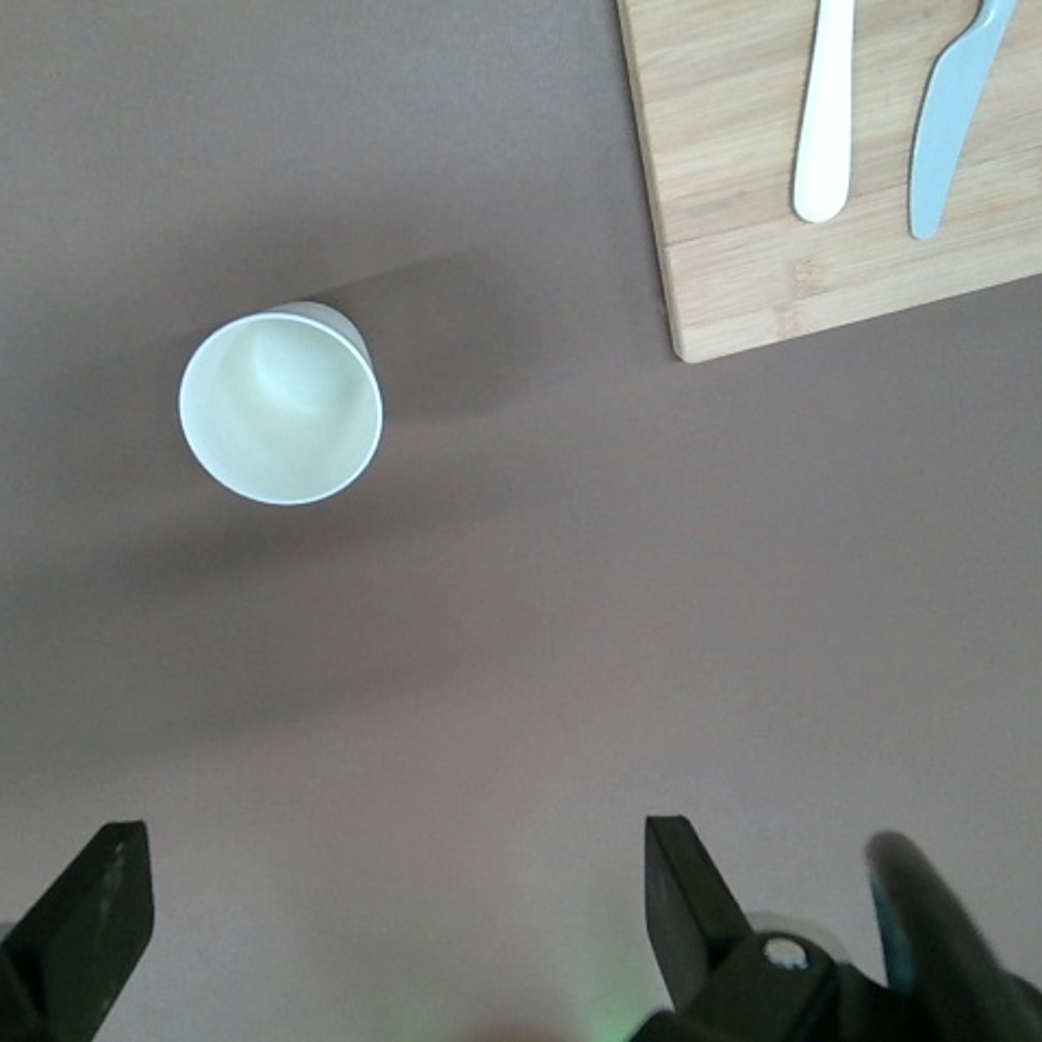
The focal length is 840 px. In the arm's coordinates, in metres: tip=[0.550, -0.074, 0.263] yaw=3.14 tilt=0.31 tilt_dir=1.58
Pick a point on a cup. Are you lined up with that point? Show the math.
Cup: pixel (281, 411)
Where the gripper would land: (421, 422)
Error right in the image ~ -0.065 m
Error up in the image ~ 0.010 m
Image right, in the arm's axes = (cos(yaw), sin(yaw)) = (cos(3.14), sin(3.14)) = (-1.000, 0.002)
Image up, in the arm's axes = (-sin(yaw), cos(yaw)) = (-0.002, -1.000)
Move = error right * image right + error up * image up = -0.065 * (-1.000, 0.002) + 0.010 * (-0.002, -1.000) = (0.065, -0.010) m
Target = tip + move = (0.550, -0.074) + (0.065, -0.010) = (0.615, -0.084) m
Length of the move = sqrt(0.065**2 + (-0.010)**2) = 0.066 m
Lined up (within 0.02 m)? 0.066 >= 0.02, so no
